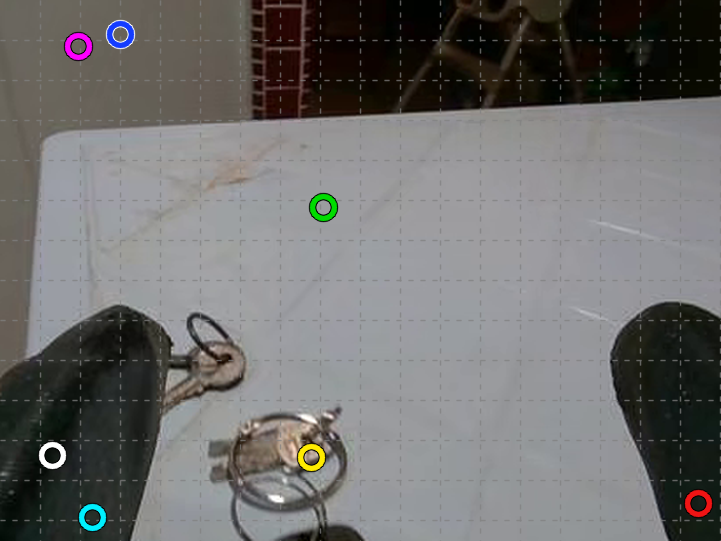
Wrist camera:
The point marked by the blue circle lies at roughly 87 centimetres from the camera.
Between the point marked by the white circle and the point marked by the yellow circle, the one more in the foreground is the point marked by the white circle.
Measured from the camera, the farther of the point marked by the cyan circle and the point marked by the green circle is the point marked by the green circle.
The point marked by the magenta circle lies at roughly 87 centimetres from the camera.
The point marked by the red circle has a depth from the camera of 8 centimetres.
